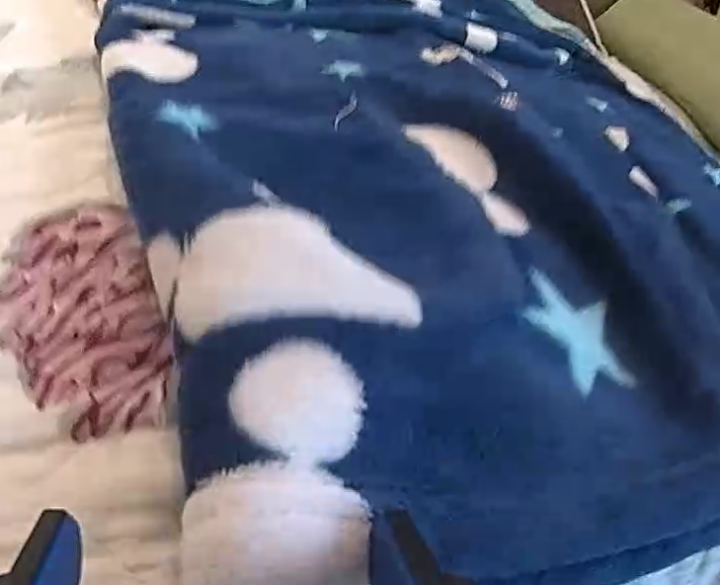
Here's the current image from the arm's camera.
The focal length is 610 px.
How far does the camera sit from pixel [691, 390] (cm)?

18.6 cm

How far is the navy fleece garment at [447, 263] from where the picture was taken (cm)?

17.7 cm

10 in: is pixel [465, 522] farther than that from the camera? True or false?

false

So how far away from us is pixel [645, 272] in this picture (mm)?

220 mm

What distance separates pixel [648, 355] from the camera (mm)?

197 mm

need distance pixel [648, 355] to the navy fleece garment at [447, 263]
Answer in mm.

84 mm

